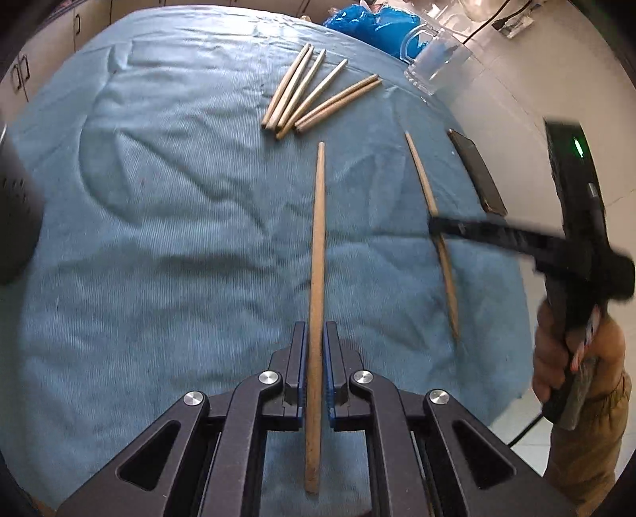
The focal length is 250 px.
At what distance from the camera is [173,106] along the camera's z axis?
140 millimetres

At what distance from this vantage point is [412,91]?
33.3cm

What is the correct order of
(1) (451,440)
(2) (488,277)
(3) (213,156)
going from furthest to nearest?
(2) (488,277) → (3) (213,156) → (1) (451,440)

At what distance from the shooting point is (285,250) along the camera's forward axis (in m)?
0.143

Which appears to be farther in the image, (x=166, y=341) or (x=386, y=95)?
(x=386, y=95)

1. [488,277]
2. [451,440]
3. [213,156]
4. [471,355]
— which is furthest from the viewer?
[488,277]

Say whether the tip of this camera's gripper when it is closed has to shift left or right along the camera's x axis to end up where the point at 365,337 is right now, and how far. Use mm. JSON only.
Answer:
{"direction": "right", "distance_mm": 31}

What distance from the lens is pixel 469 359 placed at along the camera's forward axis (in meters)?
0.181

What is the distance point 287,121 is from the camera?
0.577ft

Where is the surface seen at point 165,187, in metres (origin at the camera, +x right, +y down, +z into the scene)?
(-0.092, -0.048, 0.123)

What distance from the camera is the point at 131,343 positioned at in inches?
3.58

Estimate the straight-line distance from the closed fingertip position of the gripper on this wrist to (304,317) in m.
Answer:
0.010

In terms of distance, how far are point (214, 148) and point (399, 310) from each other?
0.561ft

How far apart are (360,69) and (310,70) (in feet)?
0.405

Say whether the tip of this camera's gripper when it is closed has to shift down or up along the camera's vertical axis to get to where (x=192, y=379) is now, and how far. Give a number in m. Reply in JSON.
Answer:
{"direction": "down", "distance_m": 0.021}

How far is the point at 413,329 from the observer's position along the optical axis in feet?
0.534

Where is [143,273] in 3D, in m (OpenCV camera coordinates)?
(-0.090, 0.004, 0.105)

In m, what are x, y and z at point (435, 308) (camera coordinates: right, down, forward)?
(0.097, 0.035, 0.179)

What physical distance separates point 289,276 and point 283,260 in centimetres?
1.0

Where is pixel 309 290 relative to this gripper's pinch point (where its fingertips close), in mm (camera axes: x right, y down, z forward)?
(-4, -21, 10)

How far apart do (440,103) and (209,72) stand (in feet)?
1.493

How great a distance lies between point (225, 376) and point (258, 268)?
61mm

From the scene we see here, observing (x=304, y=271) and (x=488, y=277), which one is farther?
(x=488, y=277)

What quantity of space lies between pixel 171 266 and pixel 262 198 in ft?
0.229

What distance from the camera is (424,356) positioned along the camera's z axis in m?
0.160

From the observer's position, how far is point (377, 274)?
0.542 feet

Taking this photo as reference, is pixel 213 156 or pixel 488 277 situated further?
pixel 488 277
